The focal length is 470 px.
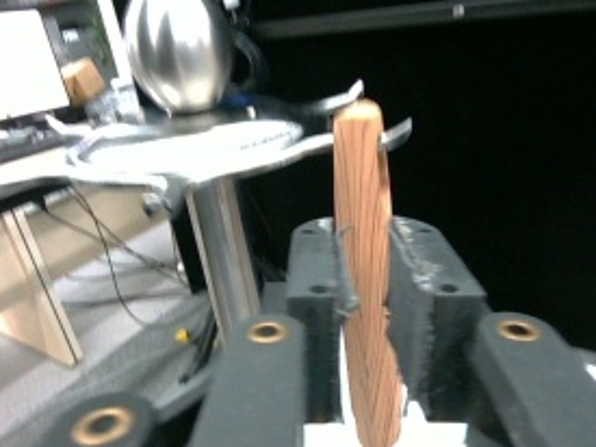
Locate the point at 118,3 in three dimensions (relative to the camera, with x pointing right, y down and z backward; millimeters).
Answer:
(-462, -567, -1236)

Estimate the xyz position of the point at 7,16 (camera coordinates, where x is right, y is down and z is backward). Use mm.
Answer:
(-989, -708, -1656)

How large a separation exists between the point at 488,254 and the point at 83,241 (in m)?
1.347

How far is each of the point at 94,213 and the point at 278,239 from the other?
660 millimetres

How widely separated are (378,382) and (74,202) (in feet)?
5.549

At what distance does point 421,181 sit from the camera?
4.179 ft

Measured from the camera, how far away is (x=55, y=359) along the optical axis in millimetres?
1824

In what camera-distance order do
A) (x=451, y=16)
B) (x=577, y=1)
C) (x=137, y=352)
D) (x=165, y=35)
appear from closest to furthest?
(x=165, y=35) → (x=577, y=1) → (x=451, y=16) → (x=137, y=352)

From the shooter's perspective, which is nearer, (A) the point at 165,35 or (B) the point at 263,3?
(A) the point at 165,35

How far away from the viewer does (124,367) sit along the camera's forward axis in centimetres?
168.9

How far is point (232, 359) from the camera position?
6.6cm

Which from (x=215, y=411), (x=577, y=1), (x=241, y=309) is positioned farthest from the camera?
(x=577, y=1)

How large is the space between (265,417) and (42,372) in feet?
6.596

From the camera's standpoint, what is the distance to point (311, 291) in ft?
0.261

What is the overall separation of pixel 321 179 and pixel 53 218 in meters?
0.899

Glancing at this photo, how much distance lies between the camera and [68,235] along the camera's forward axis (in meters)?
1.646

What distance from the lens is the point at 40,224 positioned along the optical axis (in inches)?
61.40

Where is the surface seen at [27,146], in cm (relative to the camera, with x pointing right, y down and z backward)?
(-90.0, -25.6, -161.4)

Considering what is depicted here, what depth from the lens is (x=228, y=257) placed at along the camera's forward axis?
16.9cm

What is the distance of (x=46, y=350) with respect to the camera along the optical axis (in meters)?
1.859

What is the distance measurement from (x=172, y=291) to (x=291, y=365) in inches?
83.73

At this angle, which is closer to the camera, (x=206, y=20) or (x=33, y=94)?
(x=206, y=20)

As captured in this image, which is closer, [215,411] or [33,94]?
[215,411]
